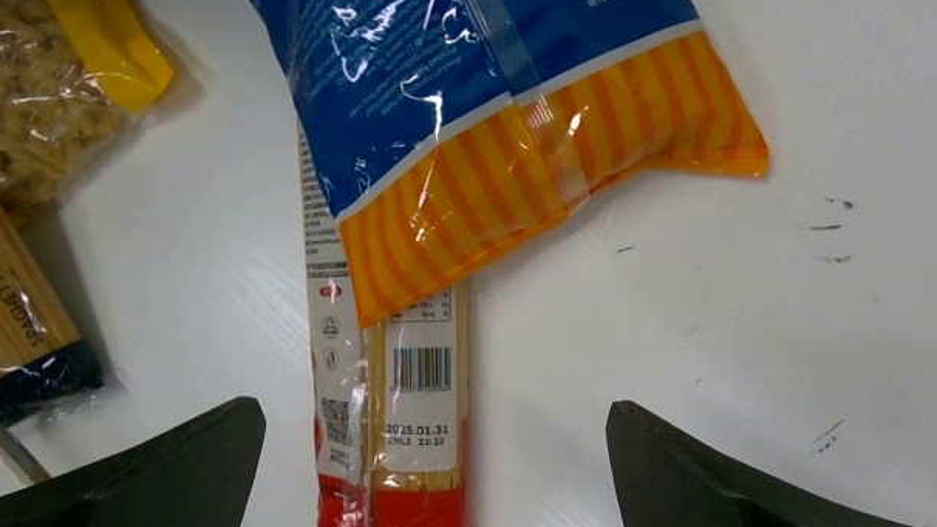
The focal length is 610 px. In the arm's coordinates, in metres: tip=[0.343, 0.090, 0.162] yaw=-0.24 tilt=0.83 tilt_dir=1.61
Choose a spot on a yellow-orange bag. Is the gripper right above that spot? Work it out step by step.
Yellow-orange bag: pixel (470, 101)
Spot straight below the gripper: (534, 351)
Error right in the picture ≈ -0.014 m
Error up in the picture ≈ 0.100 m
Picture right, in the arm's axes = (cos(yaw), sin(yaw)) = (cos(-0.24), sin(-0.24)) = (0.971, -0.238)
Picture up, in the arm's axes = (-sin(yaw), cos(yaw)) = (0.238, 0.971)
Move = error right * picture right + error up * picture up = -0.014 * (0.971, -0.238) + 0.100 * (0.238, 0.971) = (0.010, 0.100) m
New position = tip + move = (0.343, 0.090) + (0.010, 0.100) = (0.353, 0.190) m
Length of the move = sqrt(0.010^2 + 0.100^2) = 0.100 m
Lined up (within 0.02 m)? 0.100 >= 0.02, so no
